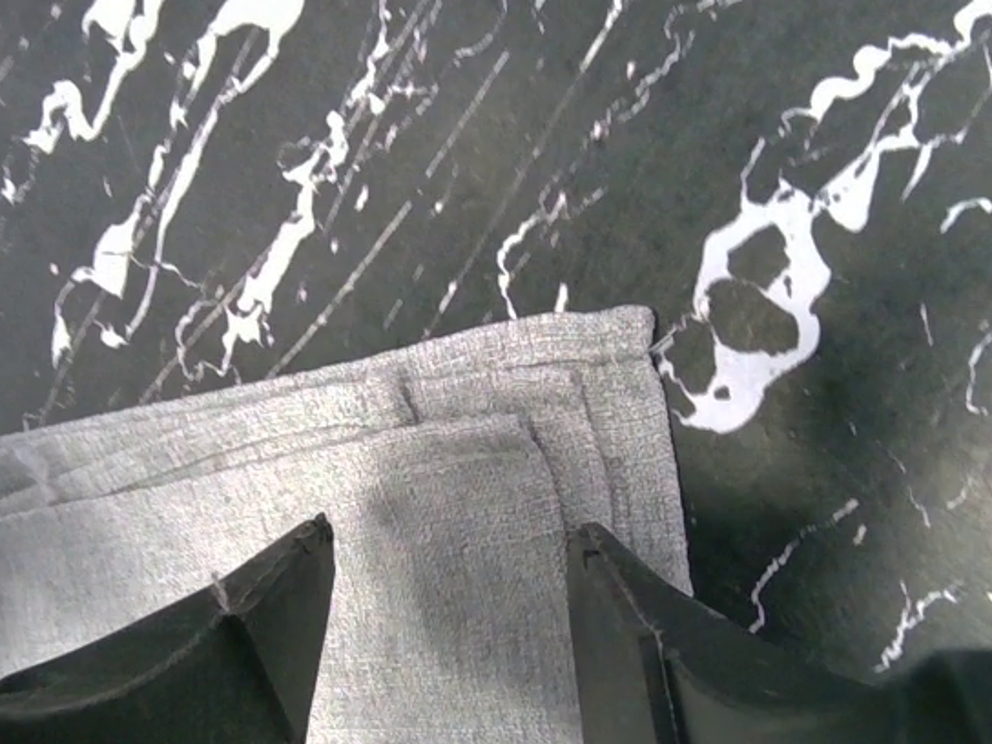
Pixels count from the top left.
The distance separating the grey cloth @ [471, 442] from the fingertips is 2.3 centimeters.
